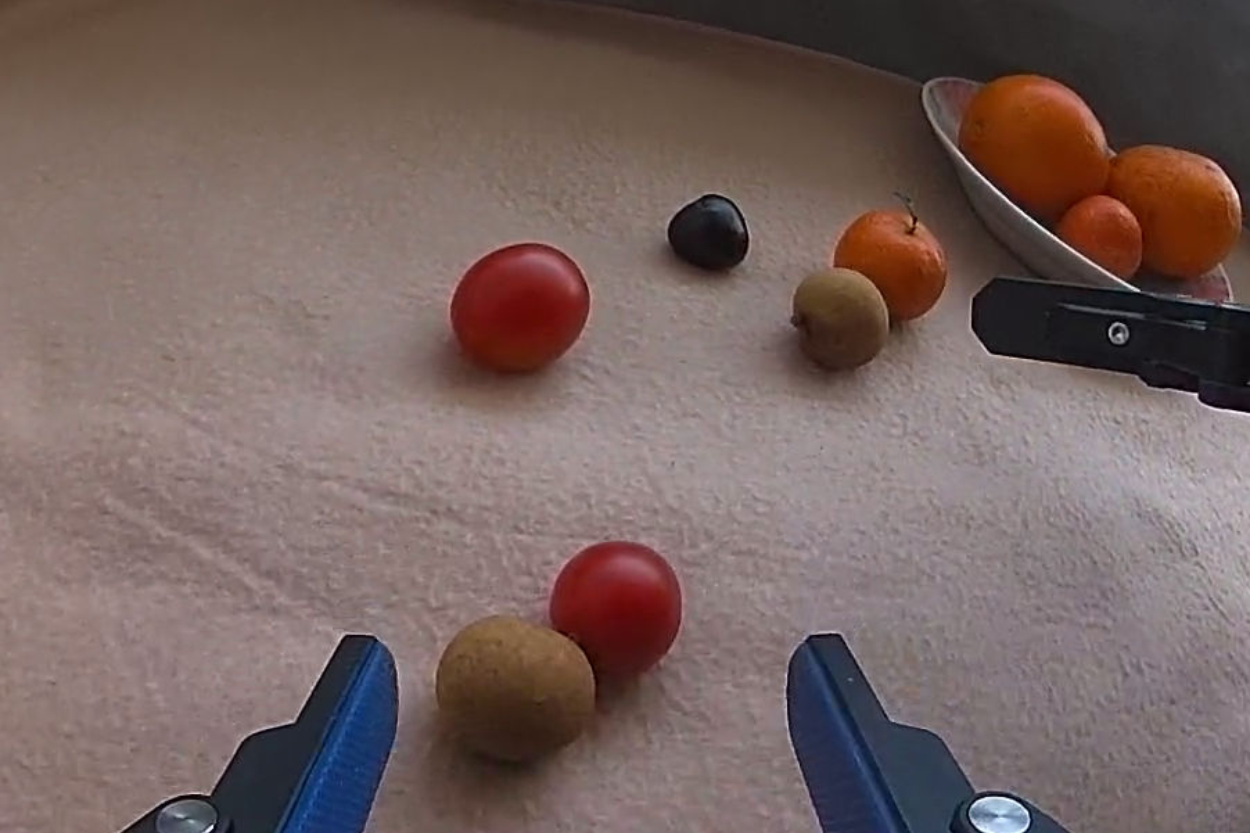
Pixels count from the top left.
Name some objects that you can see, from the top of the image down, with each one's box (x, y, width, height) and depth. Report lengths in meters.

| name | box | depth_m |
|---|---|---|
| orange fruit | [958, 73, 152, 153] | 0.300 |
| orange fruit | [1107, 146, 136, 133] | 0.298 |
| orange fruit | [1055, 194, 88, 86] | 0.296 |
| black round fruit | [667, 194, 83, 78] | 0.248 |
| orange fruit | [831, 200, 117, 123] | 0.245 |
| red tomato | [449, 243, 141, 130] | 0.195 |
| brown kiwi | [791, 268, 99, 103] | 0.227 |
| red tomato | [549, 542, 134, 136] | 0.146 |
| brown kiwi | [435, 615, 161, 147] | 0.127 |

